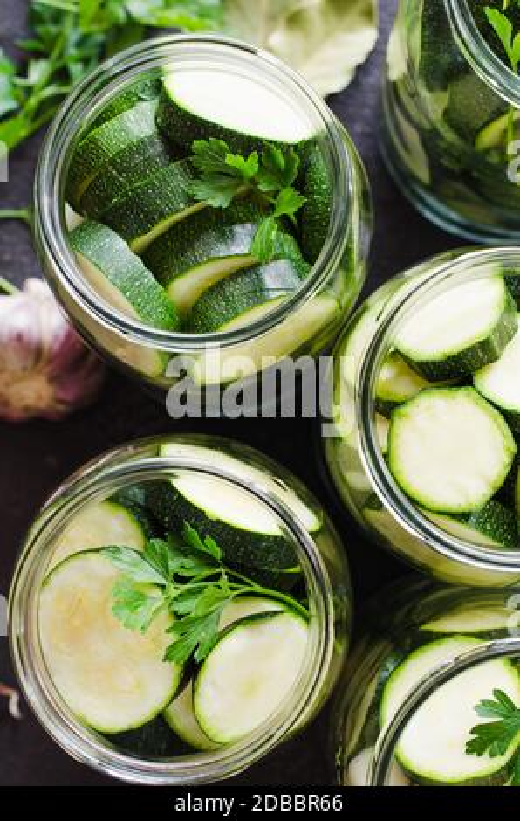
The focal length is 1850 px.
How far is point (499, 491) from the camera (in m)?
0.483
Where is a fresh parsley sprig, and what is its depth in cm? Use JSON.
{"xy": [180, 591], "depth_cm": 48.3}
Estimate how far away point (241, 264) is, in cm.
48.0
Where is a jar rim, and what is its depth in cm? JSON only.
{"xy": [34, 655], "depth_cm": 49.0}
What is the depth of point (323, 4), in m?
0.568
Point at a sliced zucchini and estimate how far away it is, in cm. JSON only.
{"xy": [102, 648], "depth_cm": 49.3}
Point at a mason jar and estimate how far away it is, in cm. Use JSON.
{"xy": [234, 343], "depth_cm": 47.3}
